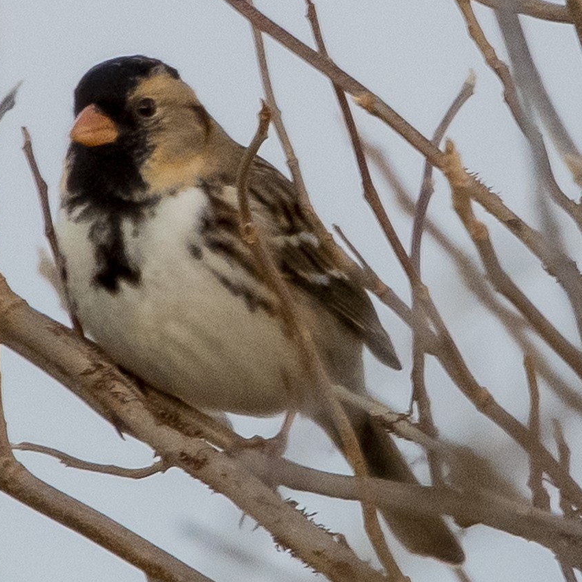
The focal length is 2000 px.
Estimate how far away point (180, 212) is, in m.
0.567
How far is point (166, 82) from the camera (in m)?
0.600
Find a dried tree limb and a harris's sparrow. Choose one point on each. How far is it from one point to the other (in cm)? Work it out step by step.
Dried tree limb: at (50, 230), depth ≈ 51.6 cm
Harris's sparrow: at (204, 269), depth ≈ 56.0 cm
Offset across the image ≈ 4.2 cm
Depth offset = 56.0 − 51.6 = 4.4 cm
Straight-line distance = √(offset across the image² + depth offset²) = √(4.2² + 4.4²) = 6.1 cm
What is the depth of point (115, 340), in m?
0.564
